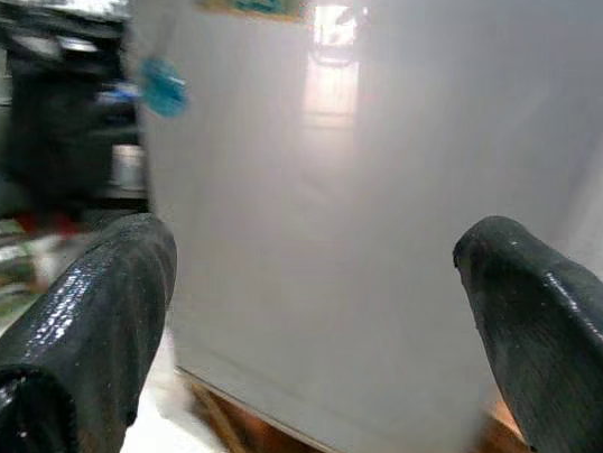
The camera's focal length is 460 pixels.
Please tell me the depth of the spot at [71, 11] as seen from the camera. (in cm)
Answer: The depth is 92.0 cm.
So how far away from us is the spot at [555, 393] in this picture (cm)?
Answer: Its depth is about 7.2 cm.
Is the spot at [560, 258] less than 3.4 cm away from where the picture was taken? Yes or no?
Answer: no
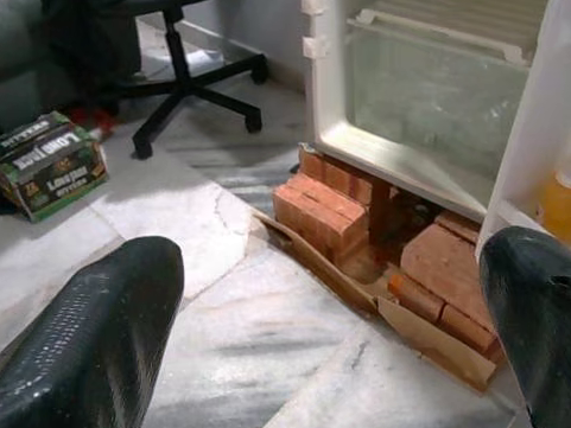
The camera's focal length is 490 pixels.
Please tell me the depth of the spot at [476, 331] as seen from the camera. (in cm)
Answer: The depth is 74.4 cm.
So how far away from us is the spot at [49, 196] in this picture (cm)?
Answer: Its depth is about 118.8 cm.
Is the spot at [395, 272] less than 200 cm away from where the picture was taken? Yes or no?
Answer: yes
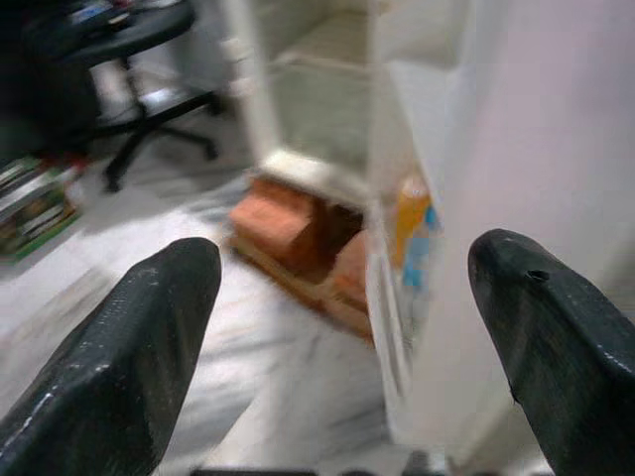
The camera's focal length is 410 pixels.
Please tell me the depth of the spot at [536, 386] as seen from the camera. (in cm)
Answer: The depth is 7.2 cm.
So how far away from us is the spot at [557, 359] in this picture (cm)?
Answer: Its depth is about 6.6 cm.
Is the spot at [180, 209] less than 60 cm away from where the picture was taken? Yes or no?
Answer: no
